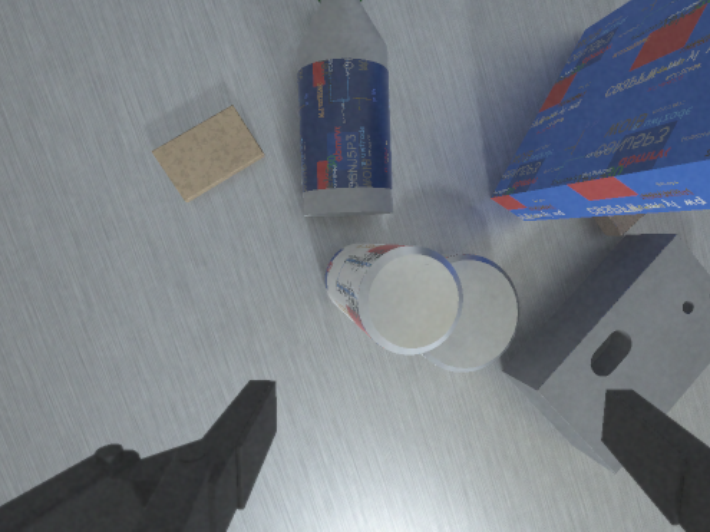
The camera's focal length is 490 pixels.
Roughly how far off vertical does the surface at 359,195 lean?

approx. 86 degrees

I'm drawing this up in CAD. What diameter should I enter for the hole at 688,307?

approx. 1.0 centimetres

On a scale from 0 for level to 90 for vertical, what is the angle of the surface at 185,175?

approx. 0 degrees

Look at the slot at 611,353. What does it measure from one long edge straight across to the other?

approx. 2.1 centimetres

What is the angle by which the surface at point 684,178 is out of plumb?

approx. 0 degrees

